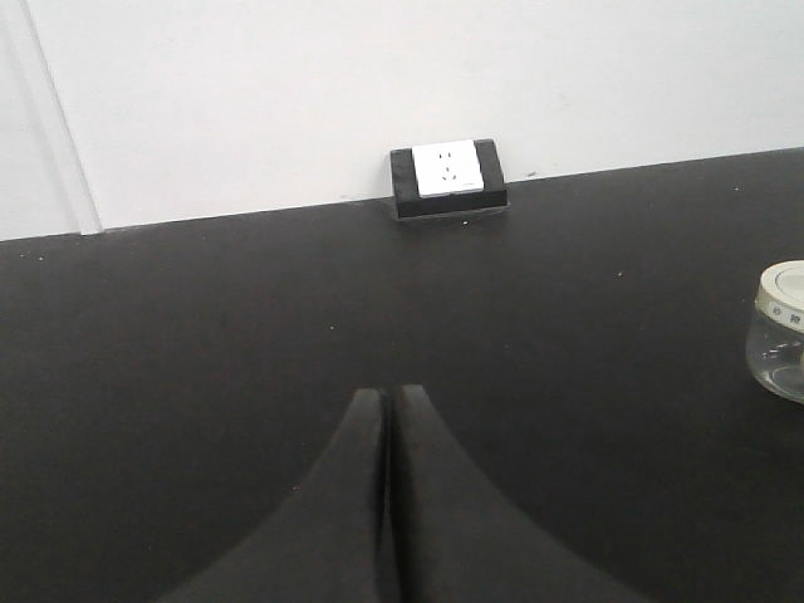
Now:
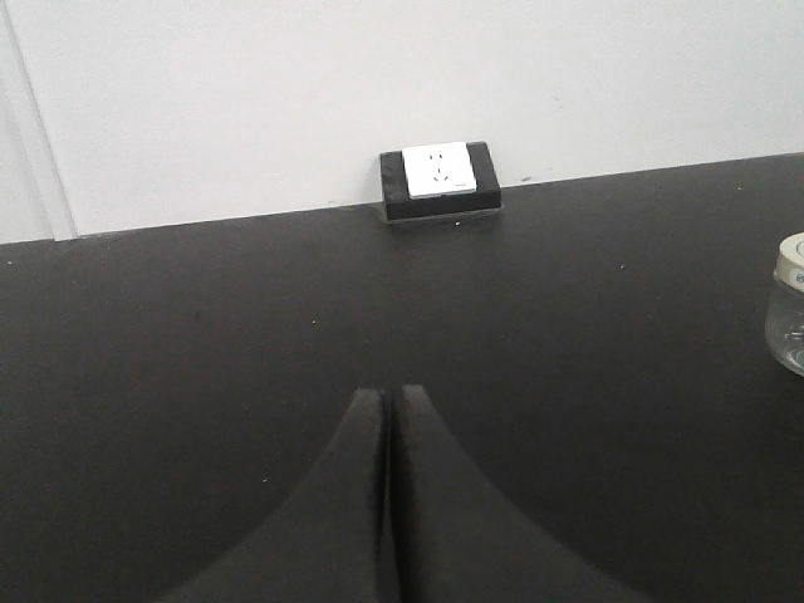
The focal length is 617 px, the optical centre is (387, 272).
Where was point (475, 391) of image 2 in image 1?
[478, 401]
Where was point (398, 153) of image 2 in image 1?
[408, 151]
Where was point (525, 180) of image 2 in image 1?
[531, 175]
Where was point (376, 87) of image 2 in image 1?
[387, 86]
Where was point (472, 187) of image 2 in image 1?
[480, 187]
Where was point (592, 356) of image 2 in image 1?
[586, 368]
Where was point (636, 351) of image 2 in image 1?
[627, 364]
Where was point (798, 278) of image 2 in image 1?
[775, 310]
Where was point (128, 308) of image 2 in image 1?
[156, 309]
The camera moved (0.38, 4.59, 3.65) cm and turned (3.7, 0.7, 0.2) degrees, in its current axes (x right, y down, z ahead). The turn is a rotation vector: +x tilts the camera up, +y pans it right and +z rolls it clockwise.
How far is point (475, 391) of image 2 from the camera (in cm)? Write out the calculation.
Match in image 1: (478, 401)
Lens distortion: small
Corrected for the turn = (478, 401) rotated by (-3.7, -0.7, -0.2) degrees = (472, 443)
Parallax in y = 443 - 391 = 52 px
Pixels from centre = 443 - 272 = 171 px
Depth = (focal length * move down - pixels from centre * move ahead) / parallax = (617 * 4.59 - 171 * 3.65) / 52 = (2832.03 - 624.15) / 52 = 2207.88 / 52 = 42.5 cm
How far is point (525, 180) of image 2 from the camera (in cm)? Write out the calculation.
Match in image 1: (531, 175)
Lens distortion: small
Corrected for the turn = (531, 175) rotated by (-3.7, -0.7, -0.2) degrees = (522, 215)
Parallax in y = 215 - 180 = 35 px
Pixels from centre = 215 - 272 = -57 px
Depth = (focal length * move down - pixels from centre * move ahead) / parallax = (617 * 4.59 - (-57) * 3.65) / 35 = (2832.03 - (-208.05)) / 35 = 3040.08 / 35 = 86.9 cm
